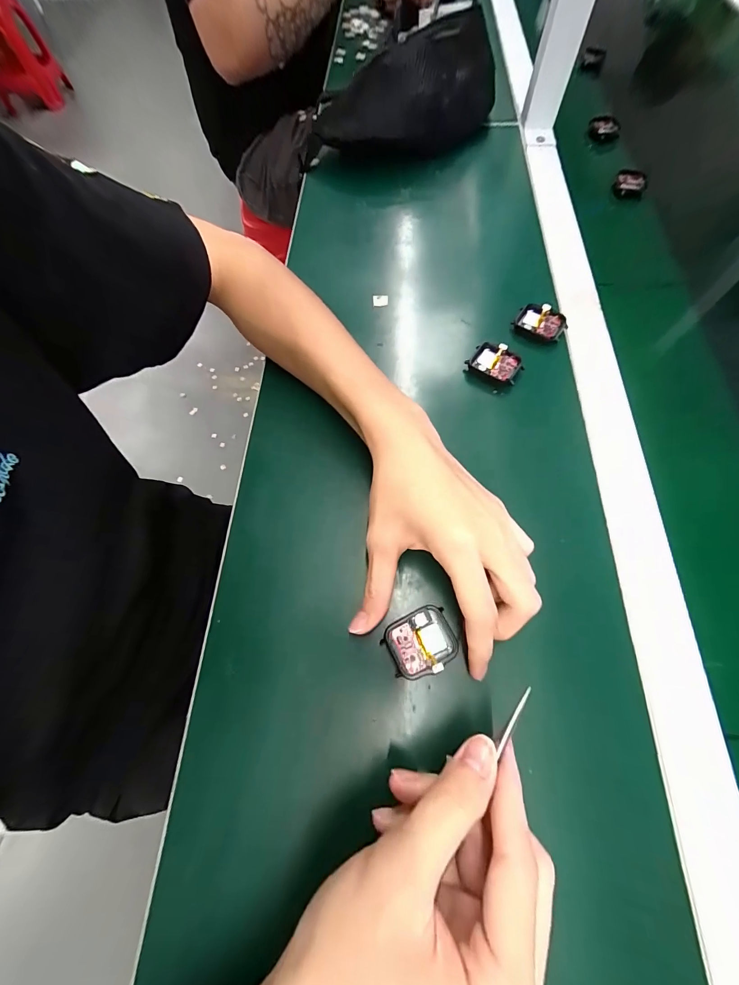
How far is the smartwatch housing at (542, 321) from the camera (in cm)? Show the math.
Edge pixels: (512, 324), (566, 324)
Actual size ≈ 5.4 cm
Size in the image = 566 - 512 = 54 px
Focal length ≈ 350 px
Depth = focal length × actual size / size in the image = 350 × 5.4 / 54 = 35.0 cm
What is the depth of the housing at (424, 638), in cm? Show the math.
Edge pixels: (393, 659), (452, 629)
Actual size ≈ 4.5 cm
Size in the image = √((452 - 393)² + (659 - 629)²) = 66 px
Depth = focal length × actual size / size in the image = 350 × 4.5 / 66 = 23.9 cm
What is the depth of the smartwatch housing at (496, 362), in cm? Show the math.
Edge pixels: (475, 351), (517, 375)
Actual size ≈ 4.6 cm
Size in the image = √((517 - 475)² + (375 - 351)²) = 48 px
Depth = focal length × actual size / size in the image = 350 × 4.6 / 48 = 33.5 cm
